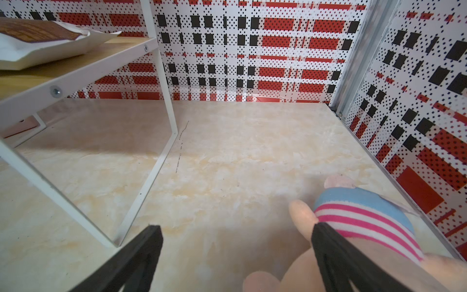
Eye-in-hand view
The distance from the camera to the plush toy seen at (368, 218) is 0.131 meters.
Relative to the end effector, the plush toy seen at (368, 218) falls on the right.
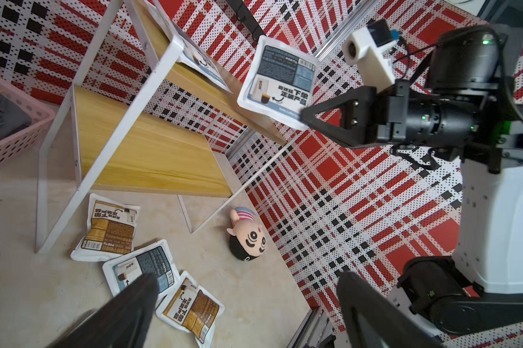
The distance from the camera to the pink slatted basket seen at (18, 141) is 0.318 meters.
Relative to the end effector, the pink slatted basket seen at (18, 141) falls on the left.
